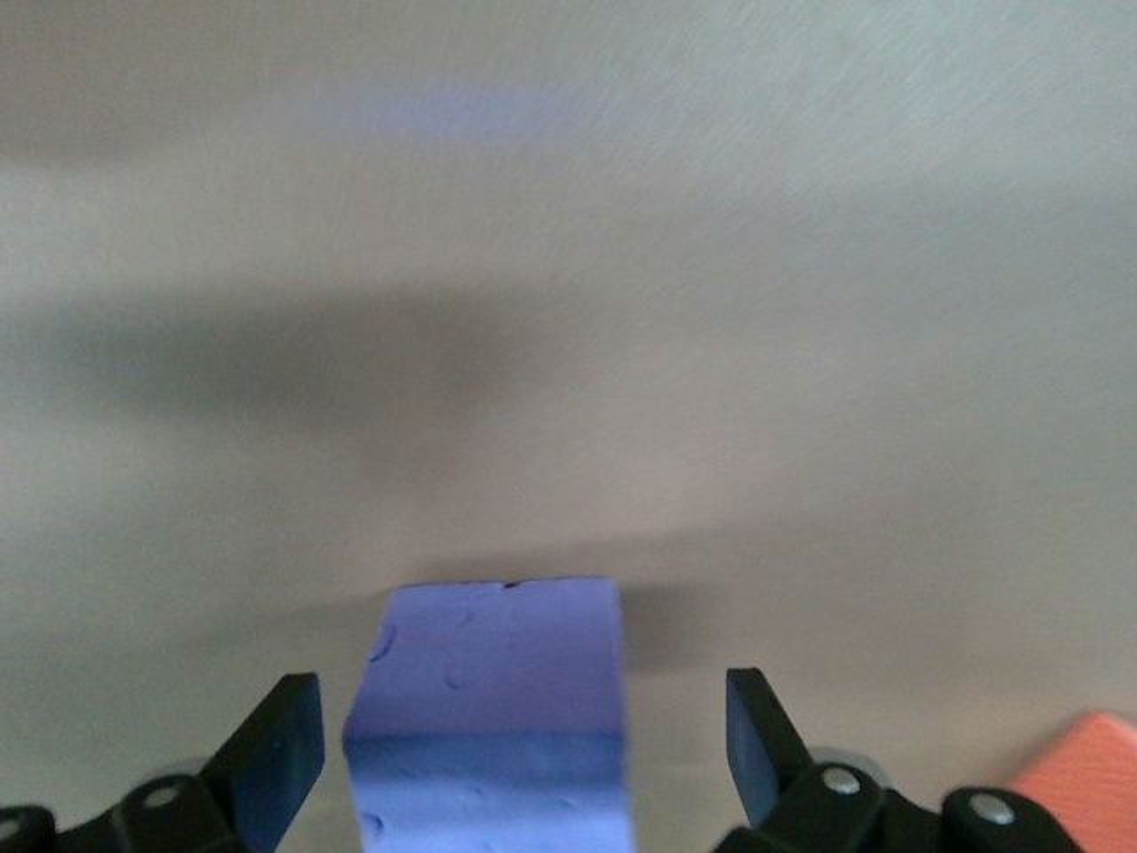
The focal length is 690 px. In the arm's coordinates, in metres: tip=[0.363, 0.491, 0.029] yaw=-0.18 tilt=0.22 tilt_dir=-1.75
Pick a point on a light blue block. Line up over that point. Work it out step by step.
Light blue block: pixel (484, 733)
Going straight down, the gripper lands at: (527, 679)
Gap right in the picture ≈ -0.007 m
Gap up in the picture ≈ 0.010 m (as if seen from straight overhead; perspective puts the point's pixel below the landing spot)
Picture right, in the arm's axes = (cos(yaw), sin(yaw)) = (cos(-0.18), sin(-0.18)) = (0.984, -0.179)
Picture up, in the arm's axes = (-sin(yaw), cos(yaw)) = (0.179, 0.984)
Move = gap right · picture right + gap up · picture up = -0.007 · (0.984, -0.179) + 0.010 · (0.179, 0.984) = (-0.005, 0.011) m
Target = tip + move = (0.363, 0.491) + (-0.005, 0.011) = (0.358, 0.502) m
Length of the move = √((-0.005)² + 0.011²) = 0.012 m
Lined up already (within 0.02 m)? 0.012 < 0.02, so yes
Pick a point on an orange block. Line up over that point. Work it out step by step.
Orange block: pixel (1084, 781)
Going straight down, the gripper lands at: (527, 679)
Gap right in the picture ≈ 0.165 m
Gap up in the picture ≈ -0.057 m
Picture right, in the arm's axes = (cos(yaw), sin(yaw)) = (cos(-0.18), sin(-0.18)) = (0.984, -0.179)
Picture up, in the arm's axes = (-sin(yaw), cos(yaw)) = (0.179, 0.984)
Move = gap right · picture right + gap up · picture up = 0.165 · (0.984, -0.179) + (-0.057) · (0.179, 0.984) = (0.152, -0.086) m
Target = tip + move = (0.363, 0.491) + (0.152, -0.086) = (0.515, 0.405) m
Length of the move = √(0.152² + (-0.086)²) = 0.175 m
Lined up already (within 0.02 m)? 0.175 ≥ 0.02, so no
